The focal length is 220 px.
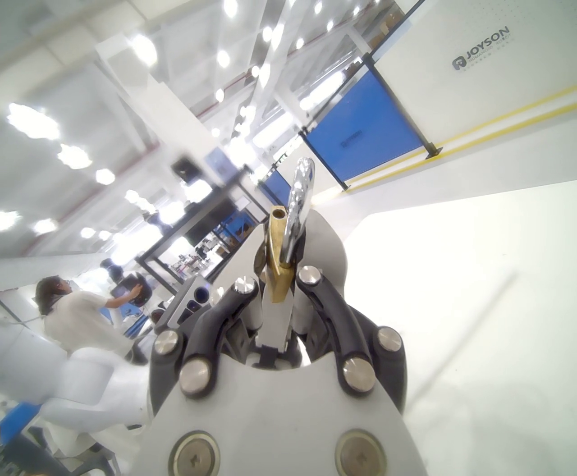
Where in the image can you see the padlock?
[276,263]

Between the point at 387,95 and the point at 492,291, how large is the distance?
7.862 feet

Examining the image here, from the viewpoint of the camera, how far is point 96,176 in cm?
351.4

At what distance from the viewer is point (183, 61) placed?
9.329 ft

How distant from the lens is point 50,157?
2577mm

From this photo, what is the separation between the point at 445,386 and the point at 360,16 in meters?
6.299

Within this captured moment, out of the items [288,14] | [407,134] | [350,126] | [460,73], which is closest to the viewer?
[460,73]

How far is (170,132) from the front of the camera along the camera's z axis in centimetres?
226.8

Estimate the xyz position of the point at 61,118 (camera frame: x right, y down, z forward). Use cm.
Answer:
(-259.3, -127.5, 229.3)

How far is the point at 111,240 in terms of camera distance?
4.892 metres

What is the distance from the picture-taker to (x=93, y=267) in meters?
4.728

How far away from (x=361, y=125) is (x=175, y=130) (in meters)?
2.100

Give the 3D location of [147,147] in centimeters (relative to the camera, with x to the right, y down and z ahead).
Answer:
(-253.6, -149.7, 389.4)

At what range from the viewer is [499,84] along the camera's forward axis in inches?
56.74

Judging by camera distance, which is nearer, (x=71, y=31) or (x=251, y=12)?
(x=71, y=31)

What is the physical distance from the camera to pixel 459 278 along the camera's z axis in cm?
31.5

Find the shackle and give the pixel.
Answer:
[299, 194]

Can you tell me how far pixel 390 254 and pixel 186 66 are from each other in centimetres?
377.9

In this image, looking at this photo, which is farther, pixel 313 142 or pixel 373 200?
pixel 313 142
